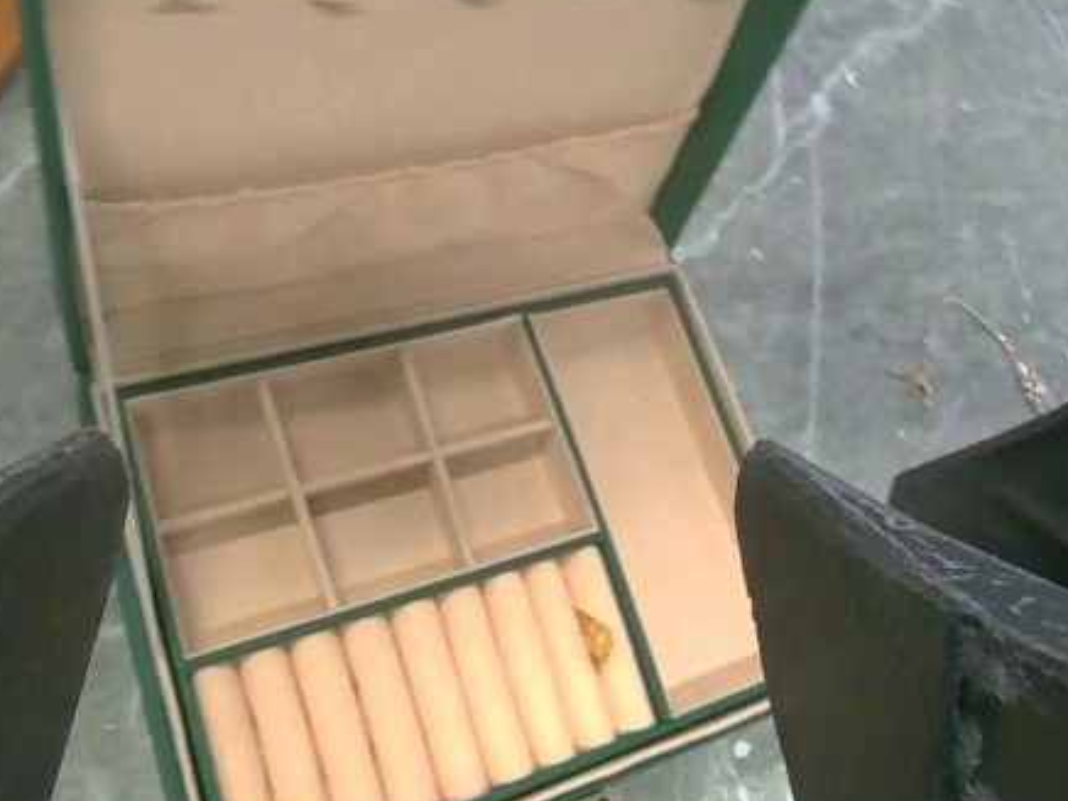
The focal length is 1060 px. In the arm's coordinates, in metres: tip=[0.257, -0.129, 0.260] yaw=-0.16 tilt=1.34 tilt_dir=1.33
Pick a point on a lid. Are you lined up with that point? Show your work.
Lid: at (410, 18)
Where the gripper would land, going straight down: (241, 648)
Error right in the picture ~ 0.016 m
Error up in the picture ~ 0.156 m
Picture right, in the arm's axes = (cos(yaw), sin(yaw)) = (cos(-0.16), sin(-0.16)) = (0.987, -0.159)
Picture up, in the arm's axes = (-sin(yaw), cos(yaw)) = (0.159, 0.987)
Move = error right * picture right + error up * picture up = 0.016 * (0.987, -0.159) + 0.156 * (0.159, 0.987) = (0.041, 0.151) m
Goal = tip + move = (0.257, -0.129) + (0.041, 0.151) = (0.298, 0.022) m
Length of the move = sqrt(0.041**2 + 0.151**2) = 0.156 m
Lined up (within 0.02 m)? 0.156 >= 0.02, so no
